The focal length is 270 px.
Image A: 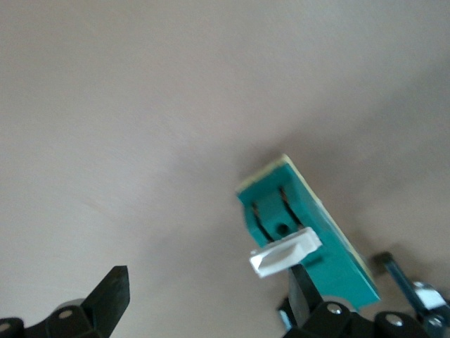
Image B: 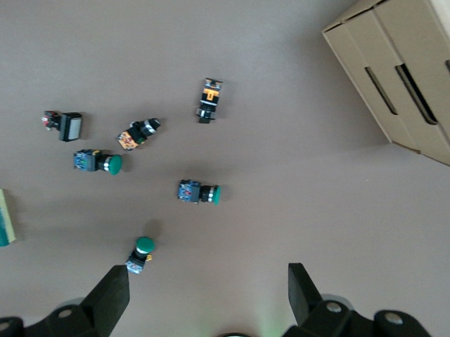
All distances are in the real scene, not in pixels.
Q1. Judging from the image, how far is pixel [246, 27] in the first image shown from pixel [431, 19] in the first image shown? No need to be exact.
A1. About 4 inches.

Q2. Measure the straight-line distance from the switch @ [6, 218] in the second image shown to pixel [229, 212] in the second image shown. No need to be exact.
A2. About 18 inches.

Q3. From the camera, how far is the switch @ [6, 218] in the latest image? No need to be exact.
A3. About 22 inches.

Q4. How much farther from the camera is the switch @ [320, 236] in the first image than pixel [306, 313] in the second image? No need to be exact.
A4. 2 inches.

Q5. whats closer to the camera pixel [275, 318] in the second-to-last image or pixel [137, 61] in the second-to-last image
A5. Pixel [137, 61] in the second-to-last image.

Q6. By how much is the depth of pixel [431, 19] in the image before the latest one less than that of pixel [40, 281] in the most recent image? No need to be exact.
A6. 18 inches.

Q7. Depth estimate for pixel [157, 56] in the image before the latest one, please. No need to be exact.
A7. About 8 inches.

